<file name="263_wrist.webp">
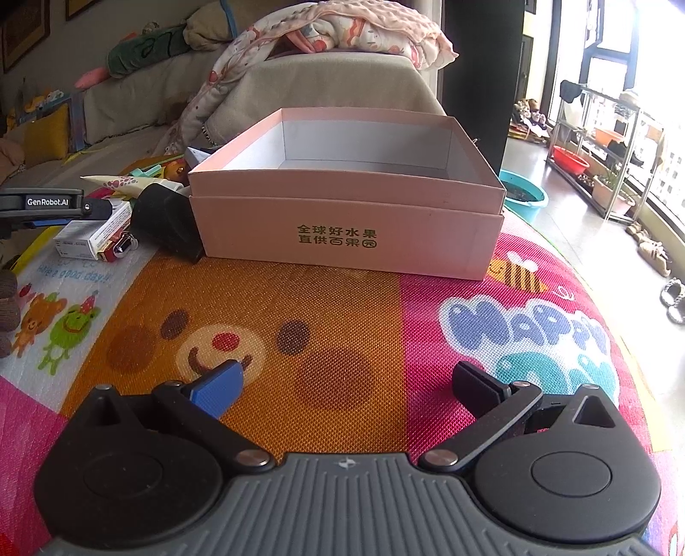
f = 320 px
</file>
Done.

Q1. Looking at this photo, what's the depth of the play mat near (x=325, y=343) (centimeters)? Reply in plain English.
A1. From where the picture was taken, the play mat near (x=325, y=343) is about 16.7 cm away.

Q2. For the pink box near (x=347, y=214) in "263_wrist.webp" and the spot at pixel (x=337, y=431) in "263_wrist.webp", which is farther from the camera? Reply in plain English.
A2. For the pink box near (x=347, y=214) in "263_wrist.webp" versus the spot at pixel (x=337, y=431) in "263_wrist.webp", the deeper object is the pink box near (x=347, y=214) in "263_wrist.webp".

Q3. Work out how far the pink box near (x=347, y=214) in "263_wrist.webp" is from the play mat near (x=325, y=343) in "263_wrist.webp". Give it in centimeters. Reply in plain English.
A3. The straight-line distance between the pink box near (x=347, y=214) in "263_wrist.webp" and the play mat near (x=325, y=343) in "263_wrist.webp" is 7.3 cm.

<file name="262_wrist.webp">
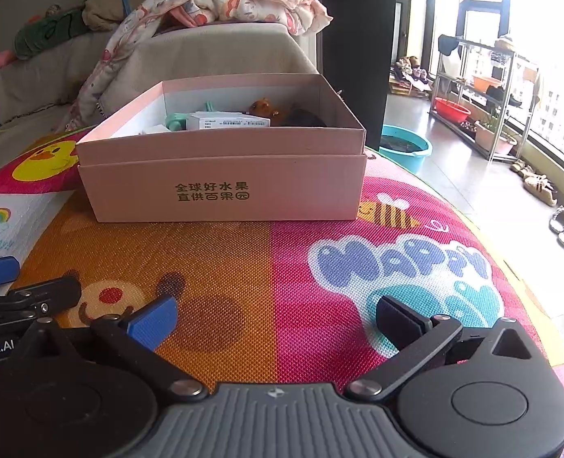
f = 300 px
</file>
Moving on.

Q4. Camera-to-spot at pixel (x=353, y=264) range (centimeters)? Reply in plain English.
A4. The range from the camera to the spot at pixel (x=353, y=264) is 17.8 cm.

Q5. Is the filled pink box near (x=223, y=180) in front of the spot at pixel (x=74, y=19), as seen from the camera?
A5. Yes

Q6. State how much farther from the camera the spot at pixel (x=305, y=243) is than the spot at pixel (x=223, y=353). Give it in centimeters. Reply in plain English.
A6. The depth of the spot at pixel (x=305, y=243) exceeds that of the spot at pixel (x=223, y=353) by 6.2 cm.

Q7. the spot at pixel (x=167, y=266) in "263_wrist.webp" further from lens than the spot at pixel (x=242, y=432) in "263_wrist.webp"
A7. Yes

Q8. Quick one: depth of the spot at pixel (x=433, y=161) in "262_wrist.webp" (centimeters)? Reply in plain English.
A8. The spot at pixel (x=433, y=161) in "262_wrist.webp" sits 155.0 cm from the camera.

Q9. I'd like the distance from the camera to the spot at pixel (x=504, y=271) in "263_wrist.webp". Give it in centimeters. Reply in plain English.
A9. The spot at pixel (x=504, y=271) in "263_wrist.webp" is at a depth of 20.9 cm.

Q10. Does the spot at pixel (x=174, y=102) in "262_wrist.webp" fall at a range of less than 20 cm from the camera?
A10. No

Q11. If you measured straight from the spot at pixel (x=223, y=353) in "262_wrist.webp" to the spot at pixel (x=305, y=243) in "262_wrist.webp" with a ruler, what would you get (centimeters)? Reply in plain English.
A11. The direct distance between the spot at pixel (x=223, y=353) in "262_wrist.webp" and the spot at pixel (x=305, y=243) in "262_wrist.webp" works out to 8.9 cm.

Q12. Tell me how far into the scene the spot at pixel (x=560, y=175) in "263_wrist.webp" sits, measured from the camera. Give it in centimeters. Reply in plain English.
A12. The spot at pixel (x=560, y=175) in "263_wrist.webp" sits 188.2 cm from the camera.

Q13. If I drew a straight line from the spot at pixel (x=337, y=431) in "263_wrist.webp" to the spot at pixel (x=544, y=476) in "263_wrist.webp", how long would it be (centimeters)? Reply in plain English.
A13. Between the spot at pixel (x=337, y=431) in "263_wrist.webp" and the spot at pixel (x=544, y=476) in "263_wrist.webp", the distance is 9.9 cm.

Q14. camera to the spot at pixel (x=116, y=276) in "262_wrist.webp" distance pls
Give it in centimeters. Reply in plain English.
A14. The range from the camera to the spot at pixel (x=116, y=276) in "262_wrist.webp" is 16.7 cm.

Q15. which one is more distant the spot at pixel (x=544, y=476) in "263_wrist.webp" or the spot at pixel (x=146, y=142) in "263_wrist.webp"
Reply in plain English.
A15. Out of the spot at pixel (x=544, y=476) in "263_wrist.webp" and the spot at pixel (x=146, y=142) in "263_wrist.webp", the one further from the camera is the spot at pixel (x=146, y=142) in "263_wrist.webp".

